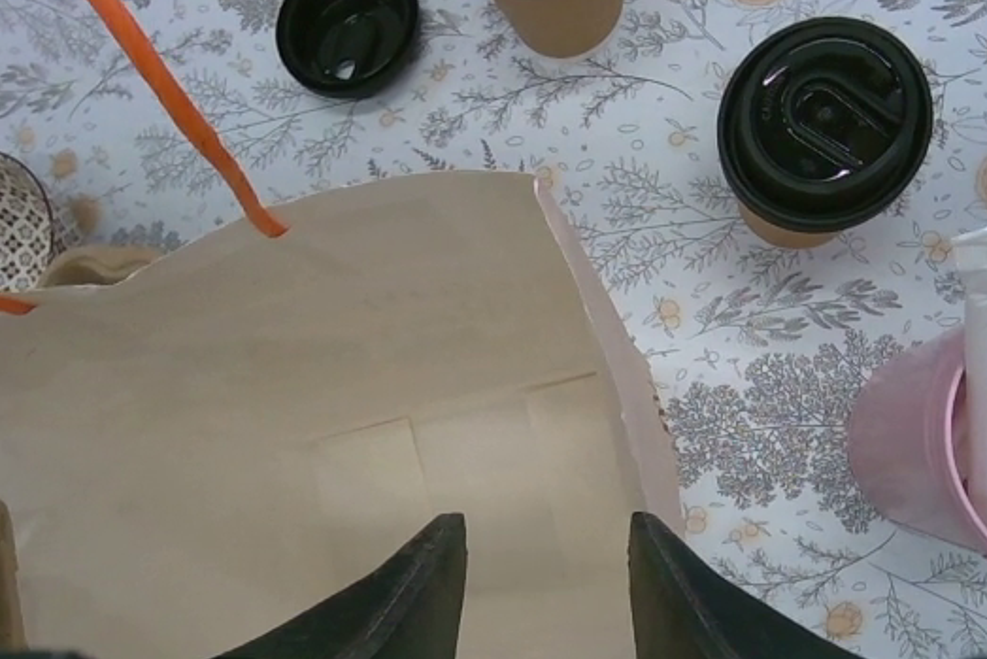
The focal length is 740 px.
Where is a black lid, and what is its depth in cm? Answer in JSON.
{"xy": [825, 112], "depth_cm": 30.5}
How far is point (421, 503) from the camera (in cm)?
43.7
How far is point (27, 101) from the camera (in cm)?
50.5
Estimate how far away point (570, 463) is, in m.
0.422
